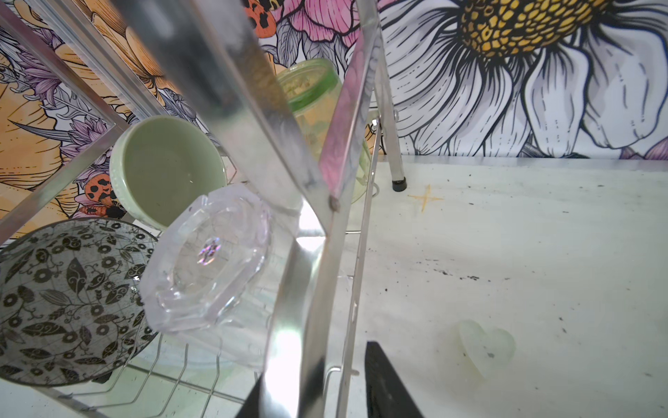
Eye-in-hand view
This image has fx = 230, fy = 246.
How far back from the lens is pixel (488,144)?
Roughly 10.4 inches.
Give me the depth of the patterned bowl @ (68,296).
Roughly 8.1 inches.
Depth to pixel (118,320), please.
Roughly 8.8 inches.
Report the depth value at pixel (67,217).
Roughly 17.1 inches.
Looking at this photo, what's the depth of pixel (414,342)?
Roughly 7.1 inches.
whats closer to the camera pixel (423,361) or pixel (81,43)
Pixel (423,361).
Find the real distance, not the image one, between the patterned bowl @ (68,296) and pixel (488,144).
Roughly 17.3 inches.
